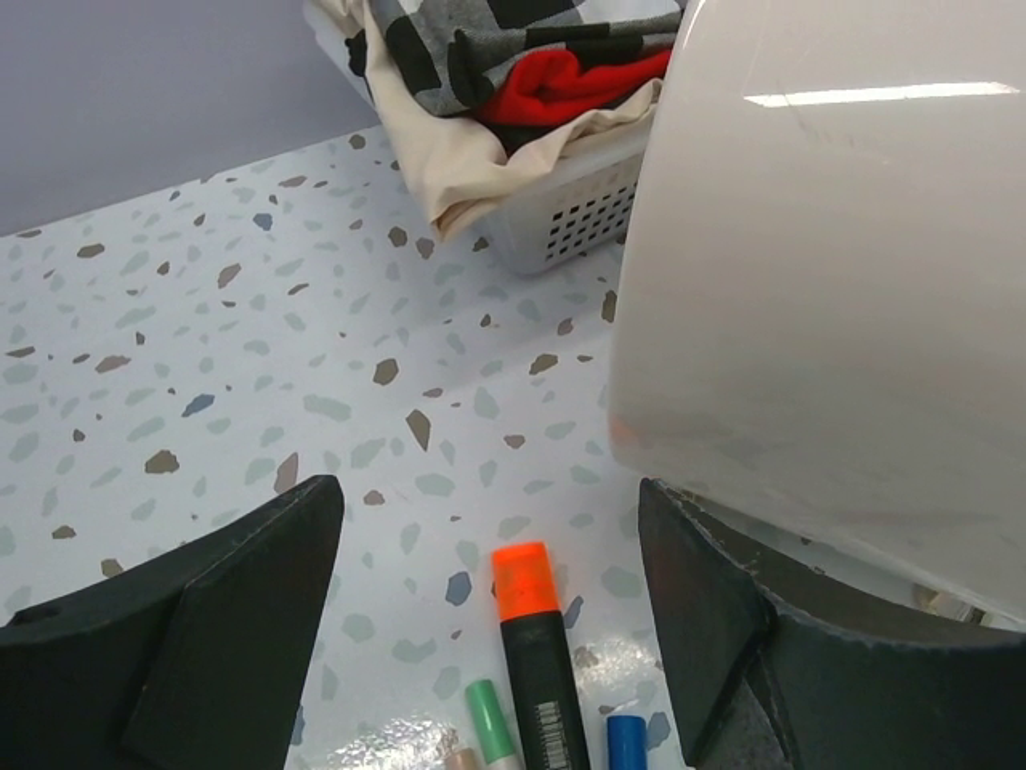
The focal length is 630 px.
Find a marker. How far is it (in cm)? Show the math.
Pixel: (542, 685)
Edge pixels: (507, 665), (568, 654)
Apparent size = √((568 - 507)² + (665 - 654)²) = 62 px
Real size ≈ 2.6 cm
Depth = focal length · real size / apparent size = 630 · 2.6 / 62 = 26.4 cm
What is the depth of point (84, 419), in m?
0.359
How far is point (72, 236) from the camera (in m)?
0.448
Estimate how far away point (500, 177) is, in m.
0.261
